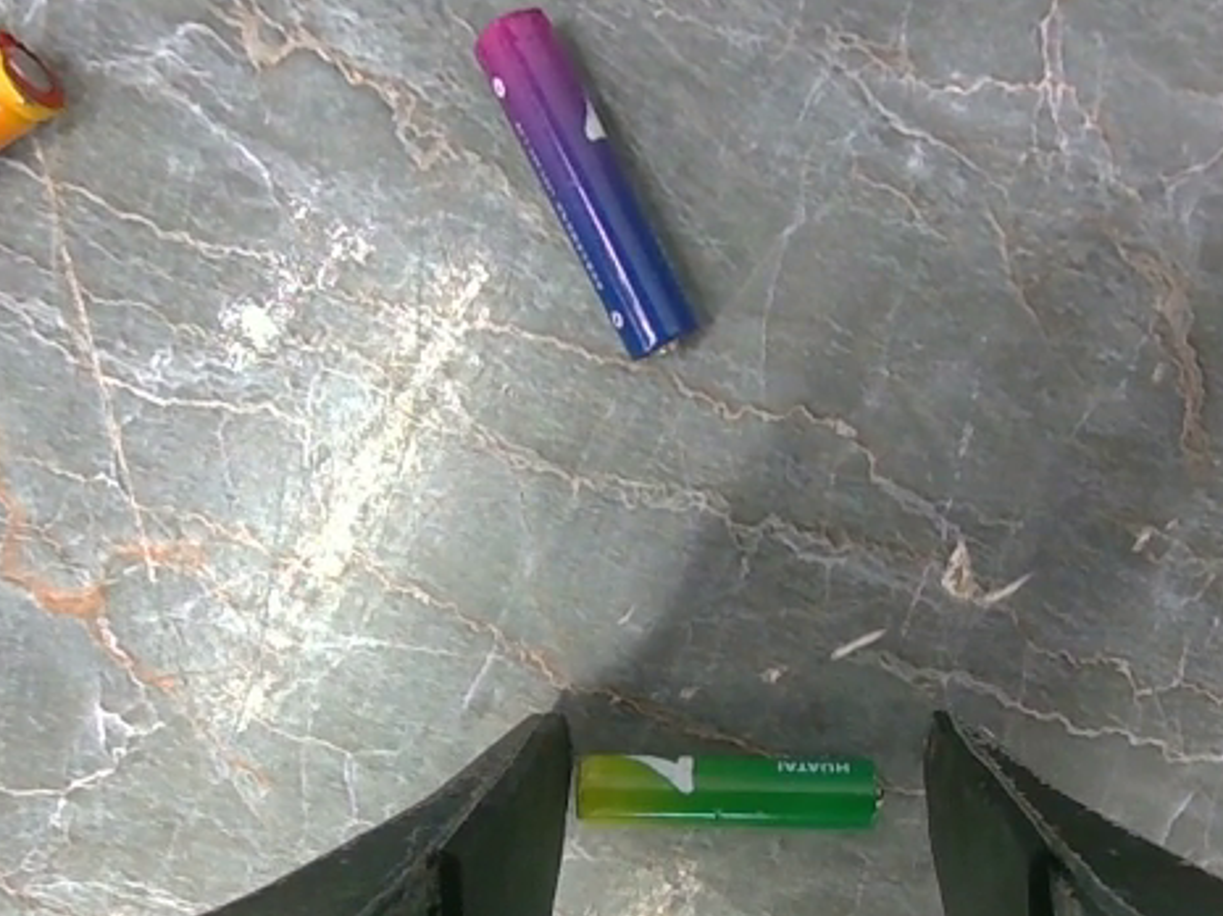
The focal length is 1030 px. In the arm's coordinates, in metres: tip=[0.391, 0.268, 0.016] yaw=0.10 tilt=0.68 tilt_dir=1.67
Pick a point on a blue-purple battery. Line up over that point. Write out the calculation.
Blue-purple battery: at (532, 69)
Where the gripper would land: (742, 728)
Gap right in the picture: about -0.024 m
Gap up in the picture: about 0.088 m
Picture right, in the arm's axes = (cos(yaw), sin(yaw)) = (cos(0.10), sin(0.10)) = (0.995, 0.100)
Picture up, in the arm's axes = (-sin(yaw), cos(yaw)) = (-0.100, 0.995)
Move = gap right * picture right + gap up * picture up = -0.024 * (0.995, 0.100) + 0.088 * (-0.100, 0.995) = (-0.033, 0.085) m
Target = tip + move = (0.391, 0.268) + (-0.033, 0.085) = (0.358, 0.353) m
Distance to move = sqrt((-0.033)^2 + 0.085^2) = 0.091 m
Lined up before moving (within 0.02 m)? 0.091 >= 0.02, so no
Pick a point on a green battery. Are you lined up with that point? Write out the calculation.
Green battery: at (619, 790)
Where the gripper would land: (742, 728)
Gap right in the picture: about -0.018 m
Gap up in the picture: about -0.006 m
Picture right, in the arm's axes = (cos(yaw), sin(yaw)) = (cos(0.10), sin(0.10)) = (0.995, 0.100)
Picture up, in the arm's axes = (-sin(yaw), cos(yaw)) = (-0.100, 0.995)
Move = gap right * picture right + gap up * picture up = -0.018 * (0.995, 0.100) + (-0.006) * (-0.100, 0.995) = (-0.017, -0.008) m
Target = tip + move = (0.391, 0.268) + (-0.017, -0.008) = (0.374, 0.260) m
Distance to move = sqrt((-0.017)^2 + (-0.008)^2) = 0.019 m
Lined up (within 0.02 m)? 0.019 < 0.02, so yes
